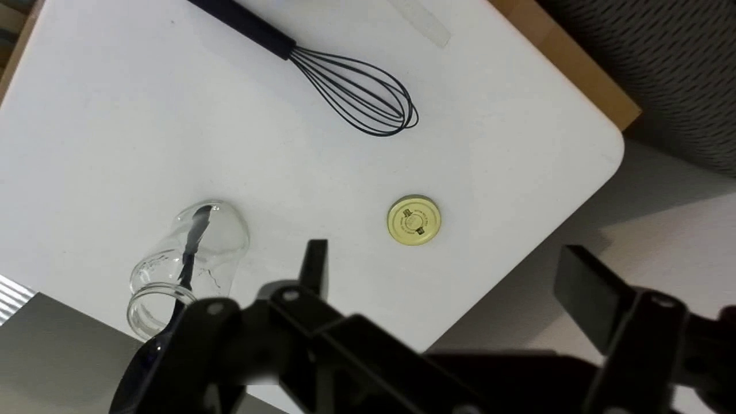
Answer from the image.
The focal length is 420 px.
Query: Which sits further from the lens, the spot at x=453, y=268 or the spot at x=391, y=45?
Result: the spot at x=453, y=268
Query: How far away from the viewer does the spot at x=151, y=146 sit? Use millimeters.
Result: 476 mm
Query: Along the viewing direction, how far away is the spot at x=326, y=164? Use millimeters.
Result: 494 mm
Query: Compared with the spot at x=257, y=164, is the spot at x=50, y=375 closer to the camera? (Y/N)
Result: N
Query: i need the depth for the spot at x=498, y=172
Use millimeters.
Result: 506 mm
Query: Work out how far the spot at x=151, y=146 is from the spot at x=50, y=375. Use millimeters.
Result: 726 mm
